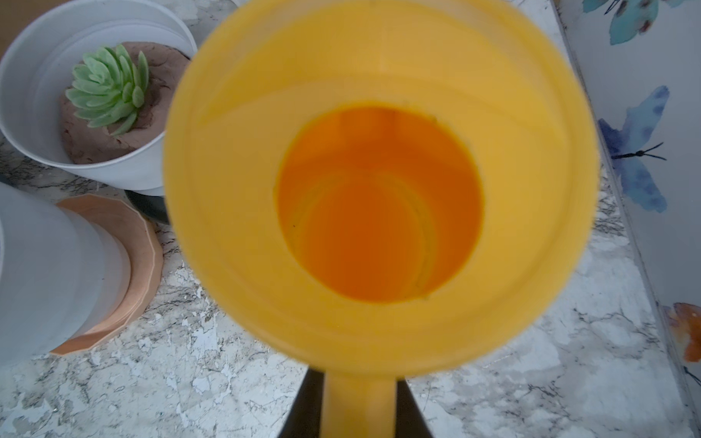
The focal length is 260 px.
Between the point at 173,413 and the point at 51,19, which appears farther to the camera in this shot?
the point at 173,413

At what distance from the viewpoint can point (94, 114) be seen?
179 mm

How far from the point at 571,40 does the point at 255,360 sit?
2.044ft

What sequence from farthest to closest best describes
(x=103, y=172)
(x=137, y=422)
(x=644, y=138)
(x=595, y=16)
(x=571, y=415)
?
(x=595, y=16), (x=644, y=138), (x=571, y=415), (x=137, y=422), (x=103, y=172)

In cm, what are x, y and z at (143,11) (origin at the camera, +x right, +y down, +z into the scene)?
(-16.1, -15.0, 19.8)

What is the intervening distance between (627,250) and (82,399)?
57.4 centimetres

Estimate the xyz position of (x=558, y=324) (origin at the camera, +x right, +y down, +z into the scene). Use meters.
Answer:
(0.219, 0.104, 0.277)

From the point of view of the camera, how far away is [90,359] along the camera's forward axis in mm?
233

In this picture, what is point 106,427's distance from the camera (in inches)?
8.76

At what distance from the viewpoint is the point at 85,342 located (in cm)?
22.4

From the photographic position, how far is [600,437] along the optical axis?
0.255m

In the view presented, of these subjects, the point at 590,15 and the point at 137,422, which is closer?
the point at 137,422

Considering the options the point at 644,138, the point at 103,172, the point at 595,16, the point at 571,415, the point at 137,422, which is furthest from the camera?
the point at 595,16

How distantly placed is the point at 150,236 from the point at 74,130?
95 mm

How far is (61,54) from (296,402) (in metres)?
0.280

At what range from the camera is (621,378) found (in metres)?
0.270

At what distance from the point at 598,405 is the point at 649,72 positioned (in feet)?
1.230

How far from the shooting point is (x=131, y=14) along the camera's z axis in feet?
0.648

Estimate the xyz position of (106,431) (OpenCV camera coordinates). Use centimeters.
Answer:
(-21.4, 17.3, 22.2)

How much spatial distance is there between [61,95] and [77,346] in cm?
19.3

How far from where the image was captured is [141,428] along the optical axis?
0.224 metres

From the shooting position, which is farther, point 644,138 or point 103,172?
point 644,138

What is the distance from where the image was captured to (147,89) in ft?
0.631
